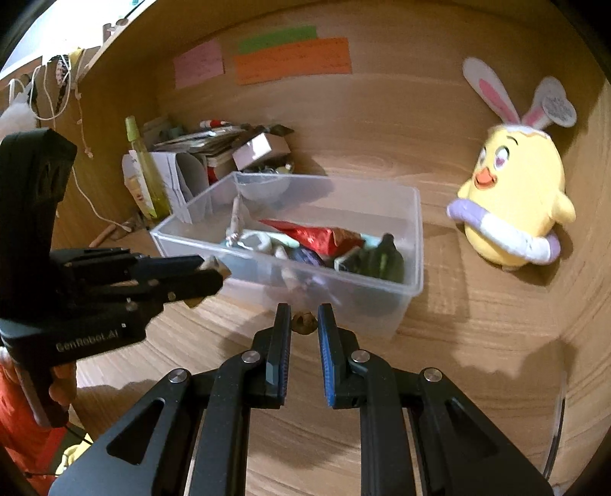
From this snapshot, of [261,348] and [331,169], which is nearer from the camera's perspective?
[261,348]

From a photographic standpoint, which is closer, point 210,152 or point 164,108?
point 210,152

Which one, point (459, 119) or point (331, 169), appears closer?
point (459, 119)

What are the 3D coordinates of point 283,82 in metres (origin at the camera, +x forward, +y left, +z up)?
(0.321, 0.030, 0.289)

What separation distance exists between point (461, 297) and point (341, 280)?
157mm

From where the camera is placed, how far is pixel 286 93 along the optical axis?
0.33m

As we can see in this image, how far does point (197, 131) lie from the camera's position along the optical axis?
0.43 meters

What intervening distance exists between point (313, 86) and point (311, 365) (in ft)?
1.26

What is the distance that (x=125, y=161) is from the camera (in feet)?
1.23

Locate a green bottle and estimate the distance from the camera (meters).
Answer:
[145, 172], 0.330 meters

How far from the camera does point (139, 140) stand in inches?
11.77

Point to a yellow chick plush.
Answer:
(516,206)

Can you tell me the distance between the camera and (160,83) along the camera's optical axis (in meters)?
0.39

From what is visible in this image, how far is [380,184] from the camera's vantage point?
25.5 cm

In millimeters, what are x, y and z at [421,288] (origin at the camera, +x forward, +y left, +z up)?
(134, -76, -22)

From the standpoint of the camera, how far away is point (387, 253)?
0.23m

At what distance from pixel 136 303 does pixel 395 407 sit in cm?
11.1

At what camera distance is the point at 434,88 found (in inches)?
9.30

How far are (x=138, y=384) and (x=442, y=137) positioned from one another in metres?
0.49
